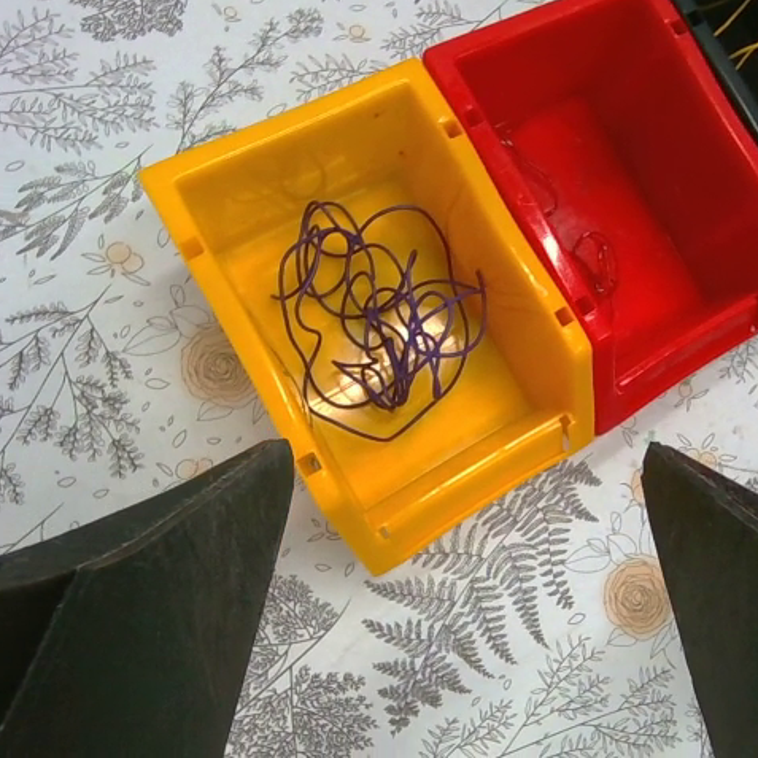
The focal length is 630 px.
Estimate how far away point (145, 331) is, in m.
0.288
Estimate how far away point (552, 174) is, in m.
0.342
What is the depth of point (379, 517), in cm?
26.1
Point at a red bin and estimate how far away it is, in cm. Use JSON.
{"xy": [630, 170], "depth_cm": 34.9}
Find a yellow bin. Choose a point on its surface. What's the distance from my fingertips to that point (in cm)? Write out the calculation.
Where the fingertips would meet: at (468, 457), depth: about 14.9 cm
Yellow bin: at (379, 145), depth: about 27.3 cm
Forward = object depth - fingertip depth = 27.3 - 14.9 = 12.4 cm
Right of the fingertips: about -4.0 cm
Down from the fingertips: about -12.2 cm
Distance = sqrt(forward^2 + right^2 + down^2) = sqrt(12.4^2 + (-4.0)^2 + (-12.2)^2) = 17.8 cm
